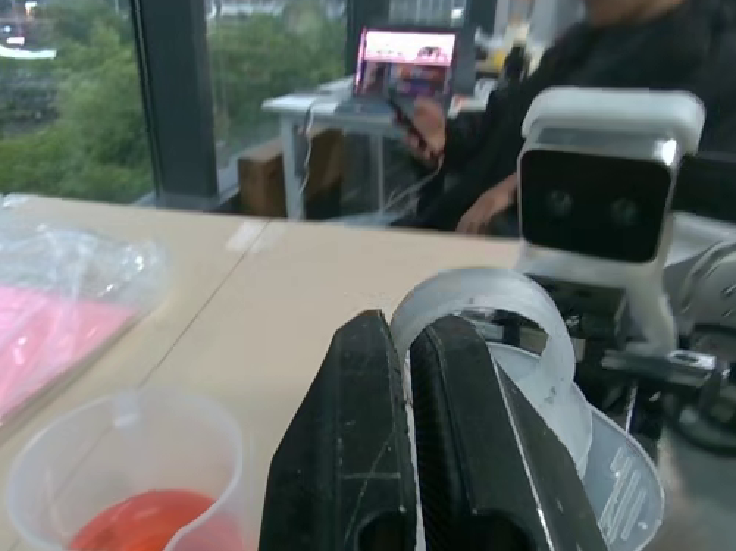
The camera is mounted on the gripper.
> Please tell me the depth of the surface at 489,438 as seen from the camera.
Roughly 6.4 cm
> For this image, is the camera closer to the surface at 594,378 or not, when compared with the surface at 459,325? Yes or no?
No
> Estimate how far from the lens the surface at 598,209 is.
Roughly 17.1 cm
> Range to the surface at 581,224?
Roughly 17.7 cm
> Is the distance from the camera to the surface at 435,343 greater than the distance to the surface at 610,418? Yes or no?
No
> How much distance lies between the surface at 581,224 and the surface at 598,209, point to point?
Roughly 0.7 cm
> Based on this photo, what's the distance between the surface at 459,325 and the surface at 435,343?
Roughly 0.6 cm
